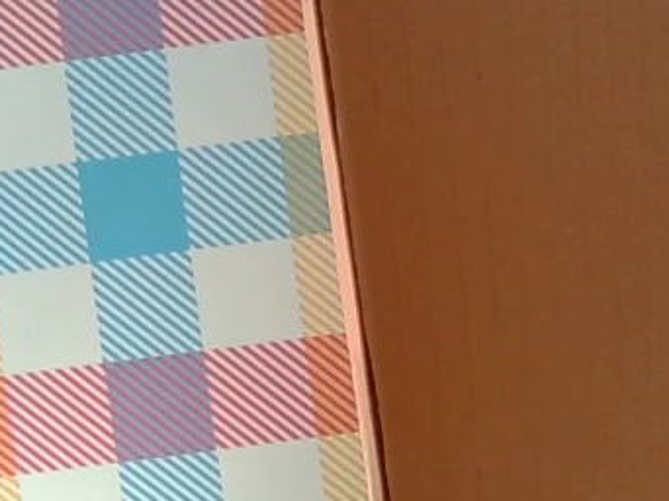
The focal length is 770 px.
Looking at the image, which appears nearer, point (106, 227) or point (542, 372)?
point (542, 372)

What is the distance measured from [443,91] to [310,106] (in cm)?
57.2

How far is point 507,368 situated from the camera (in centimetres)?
11.7

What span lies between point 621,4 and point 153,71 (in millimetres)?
616

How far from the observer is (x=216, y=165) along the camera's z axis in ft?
2.21

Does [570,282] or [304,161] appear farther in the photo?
[304,161]

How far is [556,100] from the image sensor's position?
11.1 cm

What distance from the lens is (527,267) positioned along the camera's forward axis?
11.5 cm

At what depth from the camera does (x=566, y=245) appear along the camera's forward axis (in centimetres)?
11.4

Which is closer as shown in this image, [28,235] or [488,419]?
[488,419]

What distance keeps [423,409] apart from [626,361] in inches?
1.28

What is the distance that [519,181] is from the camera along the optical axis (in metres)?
0.11

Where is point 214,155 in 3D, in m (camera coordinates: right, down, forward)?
(-0.102, -0.081, 0.675)

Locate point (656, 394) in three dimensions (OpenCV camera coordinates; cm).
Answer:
(5.1, 2.3, 11.7)

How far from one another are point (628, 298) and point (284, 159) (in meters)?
0.57

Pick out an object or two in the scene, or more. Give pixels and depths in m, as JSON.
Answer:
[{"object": "paper box", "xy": [654, 314], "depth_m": 0.115}]

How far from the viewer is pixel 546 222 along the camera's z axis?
11.4cm

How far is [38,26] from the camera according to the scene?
68.4 cm
